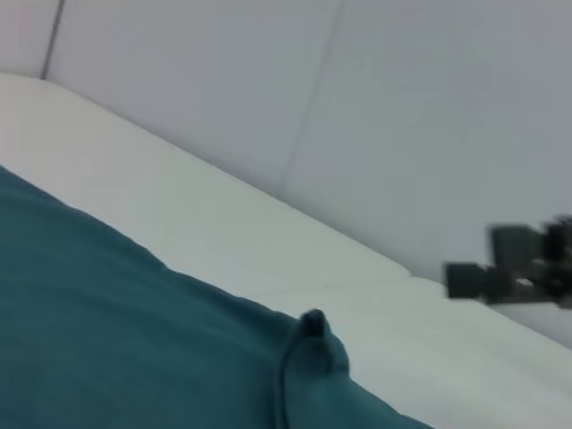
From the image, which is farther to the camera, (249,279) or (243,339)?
(249,279)

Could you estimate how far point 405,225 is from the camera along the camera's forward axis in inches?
37.72

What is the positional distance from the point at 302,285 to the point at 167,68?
45.5 centimetres

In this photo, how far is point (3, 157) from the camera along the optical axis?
0.823 m

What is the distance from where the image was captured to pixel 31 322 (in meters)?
0.518

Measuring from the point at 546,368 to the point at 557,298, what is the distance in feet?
0.893

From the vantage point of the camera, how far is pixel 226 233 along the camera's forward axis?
2.730 ft

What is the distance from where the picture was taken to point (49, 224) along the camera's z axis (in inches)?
26.69

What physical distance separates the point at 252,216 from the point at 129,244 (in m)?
0.258

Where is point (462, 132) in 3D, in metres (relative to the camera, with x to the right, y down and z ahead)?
(0.172, -0.080, 0.915)

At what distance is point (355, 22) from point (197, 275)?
1.307 feet

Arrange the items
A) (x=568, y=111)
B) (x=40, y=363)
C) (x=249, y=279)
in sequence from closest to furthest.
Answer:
1. (x=40, y=363)
2. (x=249, y=279)
3. (x=568, y=111)

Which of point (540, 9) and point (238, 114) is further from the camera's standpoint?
point (238, 114)

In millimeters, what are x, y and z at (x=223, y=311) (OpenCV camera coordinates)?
(-42, 65, 624)

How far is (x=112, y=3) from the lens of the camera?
45.77 inches

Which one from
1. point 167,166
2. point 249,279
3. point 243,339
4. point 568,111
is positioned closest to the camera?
point 243,339

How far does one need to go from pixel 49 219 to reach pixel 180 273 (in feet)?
0.342

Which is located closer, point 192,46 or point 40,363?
point 40,363

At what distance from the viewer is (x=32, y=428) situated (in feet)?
1.363

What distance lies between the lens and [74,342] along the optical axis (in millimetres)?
512

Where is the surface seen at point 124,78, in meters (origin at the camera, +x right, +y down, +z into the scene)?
(-0.198, -0.167, 1.160)

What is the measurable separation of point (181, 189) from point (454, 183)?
0.270m

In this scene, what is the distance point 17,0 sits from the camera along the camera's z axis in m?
1.147
